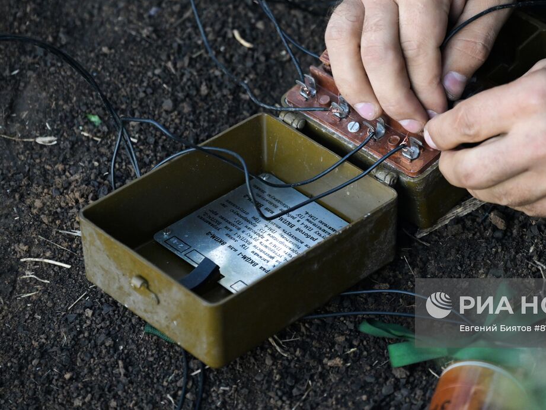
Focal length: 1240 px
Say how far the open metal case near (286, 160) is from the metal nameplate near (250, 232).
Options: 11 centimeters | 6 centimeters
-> 6 centimeters
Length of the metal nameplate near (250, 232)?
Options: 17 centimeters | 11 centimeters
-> 11 centimeters
